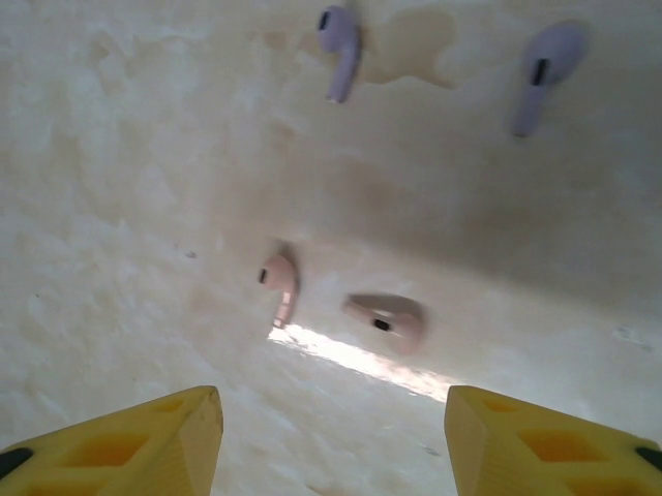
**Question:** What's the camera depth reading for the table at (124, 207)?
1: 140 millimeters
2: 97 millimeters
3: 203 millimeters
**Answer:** 3

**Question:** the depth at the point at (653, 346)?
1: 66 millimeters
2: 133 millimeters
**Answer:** 2

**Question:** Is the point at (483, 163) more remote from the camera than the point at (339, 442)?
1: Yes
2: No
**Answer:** 2

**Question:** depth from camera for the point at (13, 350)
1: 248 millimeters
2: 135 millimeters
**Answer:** 1

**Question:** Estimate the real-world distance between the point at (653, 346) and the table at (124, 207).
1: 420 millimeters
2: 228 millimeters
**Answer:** 2

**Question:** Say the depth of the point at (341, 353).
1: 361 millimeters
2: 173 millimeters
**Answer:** 2

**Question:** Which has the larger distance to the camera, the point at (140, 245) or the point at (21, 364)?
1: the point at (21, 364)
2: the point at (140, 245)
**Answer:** 1

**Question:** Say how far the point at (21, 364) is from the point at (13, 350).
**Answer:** 10 millimeters.

